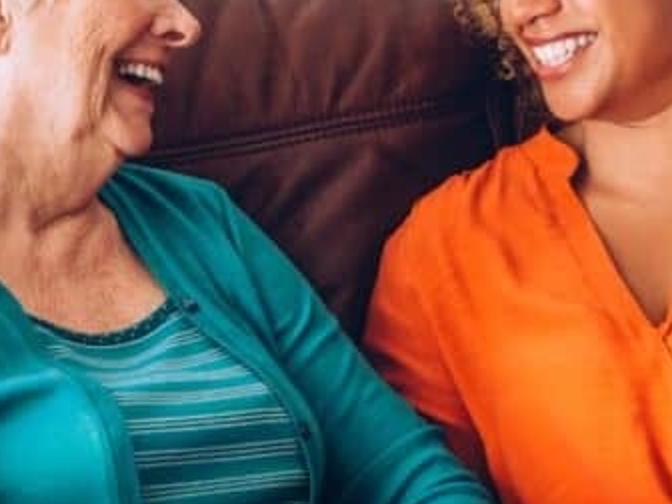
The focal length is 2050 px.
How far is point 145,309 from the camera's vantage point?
1.64 m

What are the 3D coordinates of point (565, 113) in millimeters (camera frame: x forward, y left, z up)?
(1789, -200, 121)

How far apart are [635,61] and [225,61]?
377 millimetres

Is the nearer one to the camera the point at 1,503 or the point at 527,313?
the point at 1,503

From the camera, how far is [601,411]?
1.70 meters

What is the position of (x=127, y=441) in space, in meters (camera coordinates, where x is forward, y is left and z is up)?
(1.51, 0.15, -0.14)

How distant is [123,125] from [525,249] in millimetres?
388

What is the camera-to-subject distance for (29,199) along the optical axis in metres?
1.61

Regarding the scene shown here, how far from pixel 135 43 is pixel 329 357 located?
313 mm

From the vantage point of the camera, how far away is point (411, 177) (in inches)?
75.2

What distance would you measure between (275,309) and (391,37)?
1.07ft

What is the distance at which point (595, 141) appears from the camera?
6.09ft

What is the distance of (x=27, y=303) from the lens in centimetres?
157

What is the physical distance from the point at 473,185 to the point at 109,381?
0.45 metres

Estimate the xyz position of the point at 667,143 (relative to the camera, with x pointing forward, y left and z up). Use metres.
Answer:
(1.83, -0.30, 0.10)

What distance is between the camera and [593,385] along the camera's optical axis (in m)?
1.71

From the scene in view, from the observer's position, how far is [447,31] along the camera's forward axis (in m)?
1.94

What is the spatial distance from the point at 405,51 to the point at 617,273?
0.32 metres

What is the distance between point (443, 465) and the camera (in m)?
1.71

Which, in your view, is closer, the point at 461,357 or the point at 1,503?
the point at 1,503
